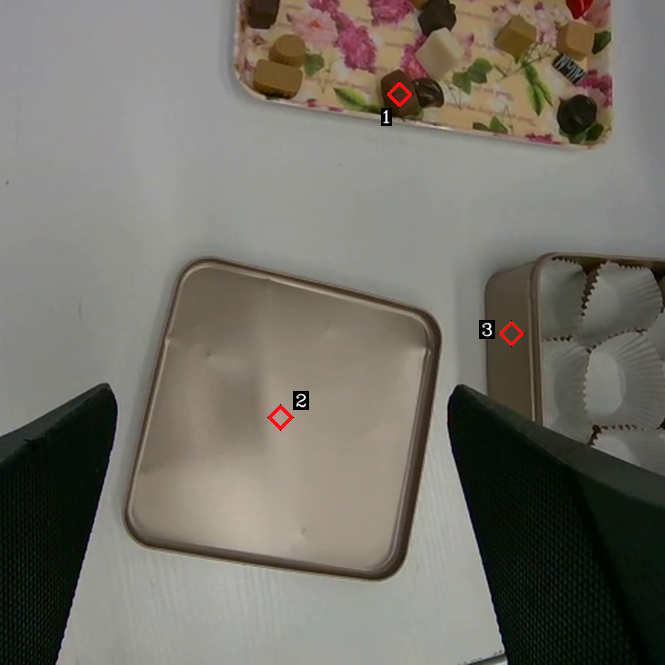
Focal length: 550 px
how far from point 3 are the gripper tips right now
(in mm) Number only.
267
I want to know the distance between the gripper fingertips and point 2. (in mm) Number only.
216
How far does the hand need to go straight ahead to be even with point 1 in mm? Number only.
284
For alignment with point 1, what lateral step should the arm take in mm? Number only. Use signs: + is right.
79
